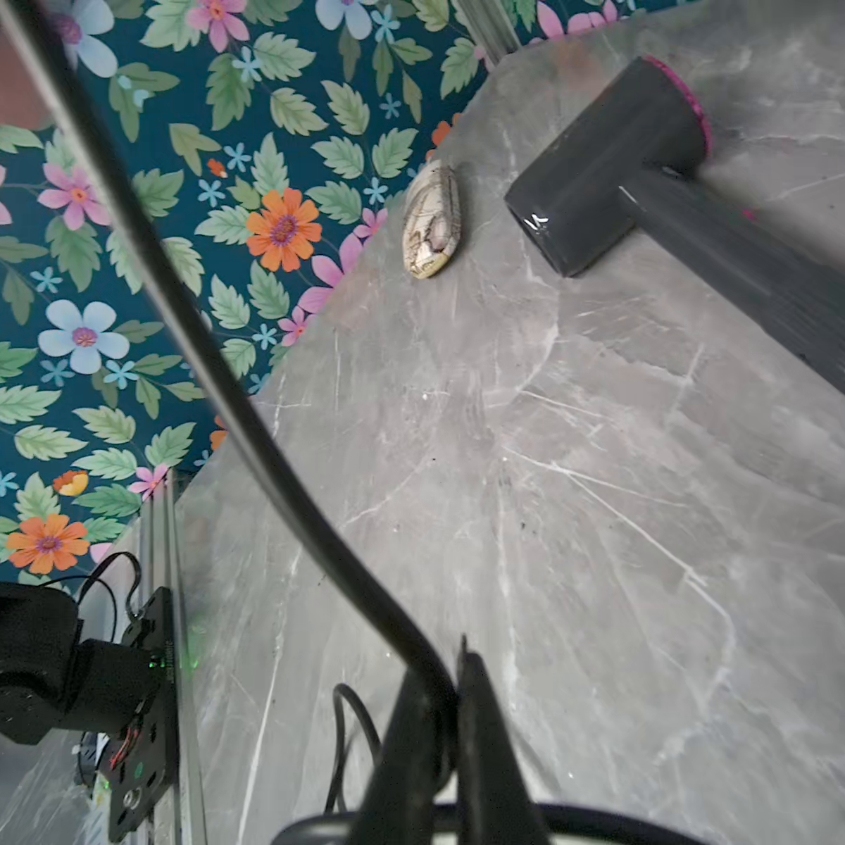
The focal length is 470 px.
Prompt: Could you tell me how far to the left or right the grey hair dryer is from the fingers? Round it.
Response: 0.11 m to the right

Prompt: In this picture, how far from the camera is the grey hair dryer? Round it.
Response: 0.29 m

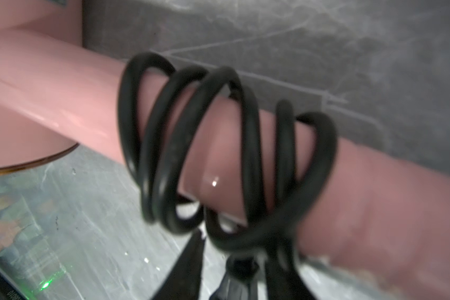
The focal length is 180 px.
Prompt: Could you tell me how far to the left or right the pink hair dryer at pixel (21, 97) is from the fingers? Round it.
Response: 0.08 m to the left

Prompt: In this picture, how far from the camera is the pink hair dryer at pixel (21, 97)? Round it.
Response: 0.07 m

